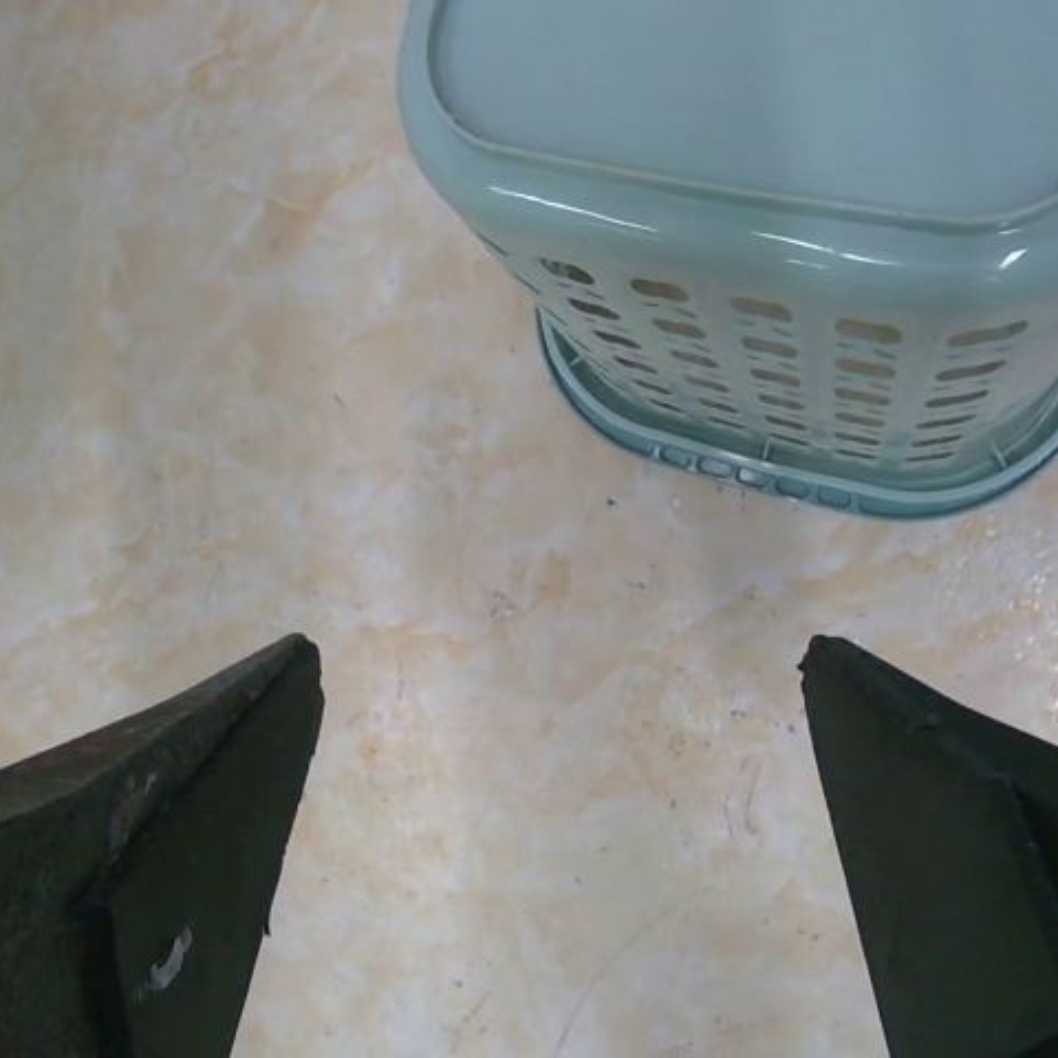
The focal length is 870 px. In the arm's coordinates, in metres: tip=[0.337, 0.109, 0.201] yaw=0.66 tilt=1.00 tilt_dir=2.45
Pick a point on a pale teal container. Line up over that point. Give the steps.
Pale teal container: at (821, 241)
Where the gripper would land: (729, 631)
Gap right in the picture: about 0.043 m
Gap up in the picture: about 0.072 m
Picture right, in the arm's axes = (cos(yaw), sin(yaw)) = (cos(0.66), sin(0.66)) = (0.790, 0.613)
Picture up, in the arm's axes = (-sin(yaw), cos(yaw)) = (-0.613, 0.790)
Move = gap right * picture right + gap up * picture up = 0.043 * (0.790, 0.613) + 0.072 * (-0.613, 0.790) = (-0.010, 0.083) m
Target = tip + move = (0.337, 0.109) + (-0.010, 0.083) = (0.327, 0.192) m
Length of the move = sqrt((-0.010)^2 + 0.083^2) = 0.084 m
Lined up already (within 0.02 m)? 0.084 >= 0.02, so no
